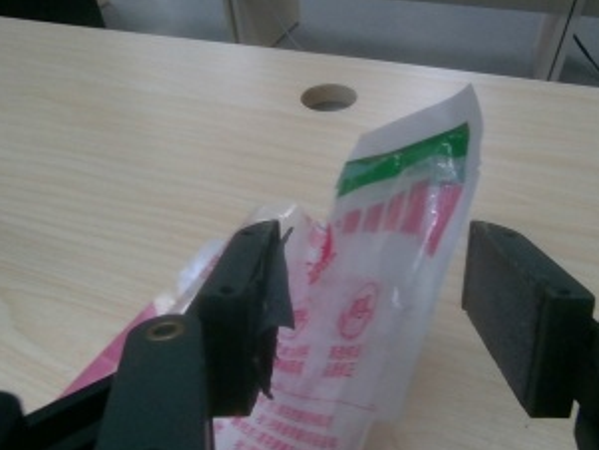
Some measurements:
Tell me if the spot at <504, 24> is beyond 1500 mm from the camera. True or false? true
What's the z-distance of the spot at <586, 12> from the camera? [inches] 48 in
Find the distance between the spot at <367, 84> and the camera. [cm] 40 cm
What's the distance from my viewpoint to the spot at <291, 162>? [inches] 13 in
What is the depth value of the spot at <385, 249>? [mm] 148 mm
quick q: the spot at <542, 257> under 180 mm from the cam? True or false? true
